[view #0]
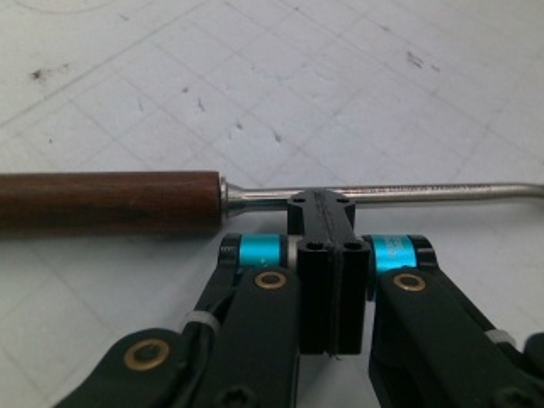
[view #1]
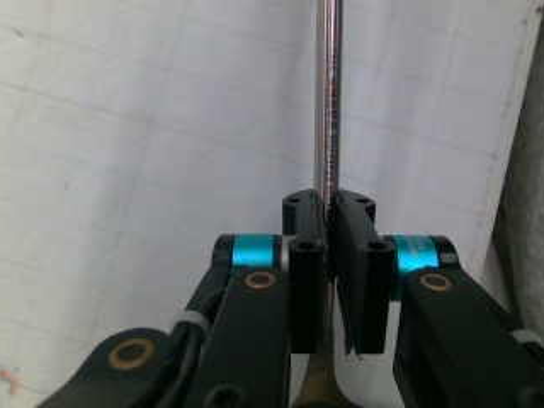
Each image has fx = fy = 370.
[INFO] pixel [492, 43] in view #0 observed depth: 6.5 inches
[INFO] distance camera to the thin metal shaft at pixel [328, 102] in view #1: 3.7 inches
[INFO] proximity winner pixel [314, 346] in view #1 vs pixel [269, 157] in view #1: Pixel [314, 346] in view #1
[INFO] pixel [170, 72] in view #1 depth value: 5.2 inches
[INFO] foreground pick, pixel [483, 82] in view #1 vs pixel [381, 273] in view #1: Pixel [381, 273] in view #1
